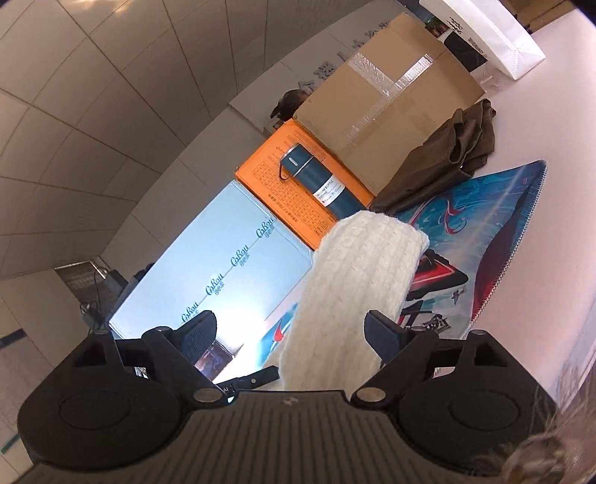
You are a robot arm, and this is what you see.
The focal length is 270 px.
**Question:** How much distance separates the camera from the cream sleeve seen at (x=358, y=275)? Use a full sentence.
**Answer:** Along the camera's viewing axis, the cream sleeve seen at (x=358, y=275) is 16 centimeters out.

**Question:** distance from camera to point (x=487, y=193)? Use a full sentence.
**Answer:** The camera sees point (x=487, y=193) at a depth of 24 centimeters.

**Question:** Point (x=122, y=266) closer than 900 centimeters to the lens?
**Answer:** Yes

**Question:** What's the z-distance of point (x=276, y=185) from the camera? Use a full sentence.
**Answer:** Relative to the camera, point (x=276, y=185) sits at a depth of 64 centimeters.

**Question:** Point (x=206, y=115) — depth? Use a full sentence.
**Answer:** As far as I can tell, point (x=206, y=115) is 376 centimeters from the camera.

